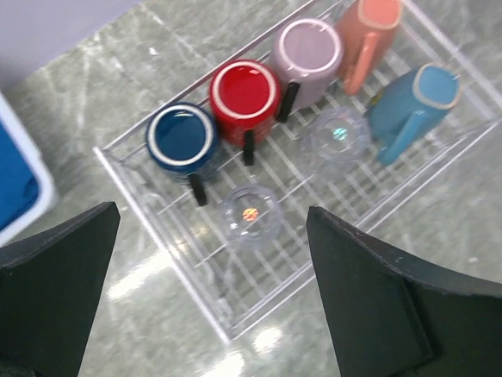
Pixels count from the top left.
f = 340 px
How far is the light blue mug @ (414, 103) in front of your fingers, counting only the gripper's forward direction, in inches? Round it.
8
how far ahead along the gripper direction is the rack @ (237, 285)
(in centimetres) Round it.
10
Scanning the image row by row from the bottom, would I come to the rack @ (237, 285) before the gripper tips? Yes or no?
Yes.
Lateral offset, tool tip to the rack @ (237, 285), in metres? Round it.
right by 0.02
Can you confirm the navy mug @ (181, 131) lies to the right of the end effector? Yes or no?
No.
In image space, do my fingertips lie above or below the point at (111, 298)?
Above.
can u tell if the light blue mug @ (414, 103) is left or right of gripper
right
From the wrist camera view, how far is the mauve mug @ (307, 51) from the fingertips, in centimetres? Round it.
31
